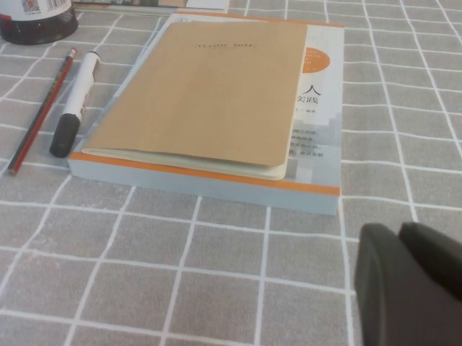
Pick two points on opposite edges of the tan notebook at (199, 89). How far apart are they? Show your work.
True span ≈ 13.7 cm
Endpoints: (131, 81), (294, 102)
Apparent span = √((294 - 131)² + (102 - 81)²) = 164 px
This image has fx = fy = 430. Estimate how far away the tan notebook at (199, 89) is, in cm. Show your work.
Distance = focal length × true span / apparent span = 430 × 13.7 / 164 = 35.9 cm
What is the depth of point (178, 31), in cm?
43.3
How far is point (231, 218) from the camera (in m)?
0.285
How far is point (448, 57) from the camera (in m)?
0.448
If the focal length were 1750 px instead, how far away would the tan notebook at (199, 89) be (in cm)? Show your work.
Distance = focal length × true span / apparent span = 1750 × 13.7 / 164 = 146.2 cm
